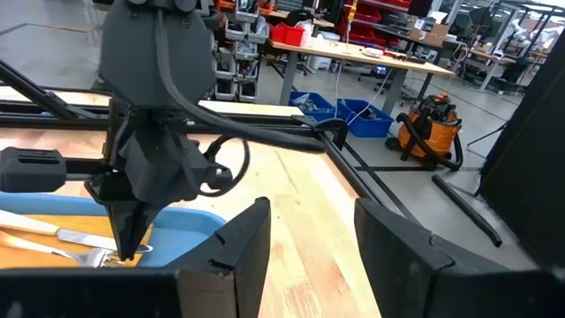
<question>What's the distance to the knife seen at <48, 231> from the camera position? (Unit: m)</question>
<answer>0.321m</answer>
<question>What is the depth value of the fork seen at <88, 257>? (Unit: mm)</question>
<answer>307mm</answer>
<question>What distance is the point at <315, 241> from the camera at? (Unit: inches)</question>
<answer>16.1in</answer>
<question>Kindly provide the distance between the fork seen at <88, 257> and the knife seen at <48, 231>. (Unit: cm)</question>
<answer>6.2cm</answer>
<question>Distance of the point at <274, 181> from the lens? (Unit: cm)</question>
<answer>51.3cm</answer>
